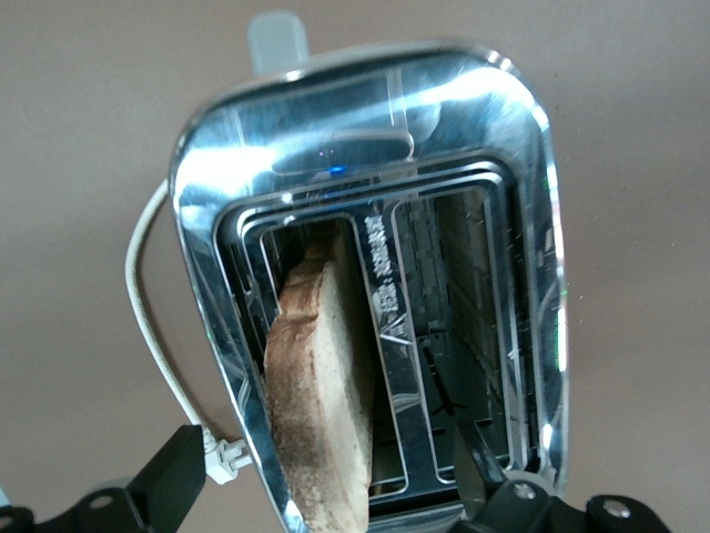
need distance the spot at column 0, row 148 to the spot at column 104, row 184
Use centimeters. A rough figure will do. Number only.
8
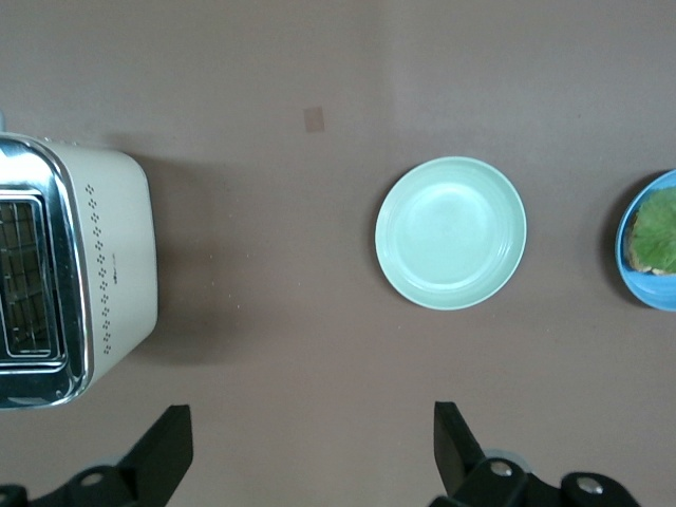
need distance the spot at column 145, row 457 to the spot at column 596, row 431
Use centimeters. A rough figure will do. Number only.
70
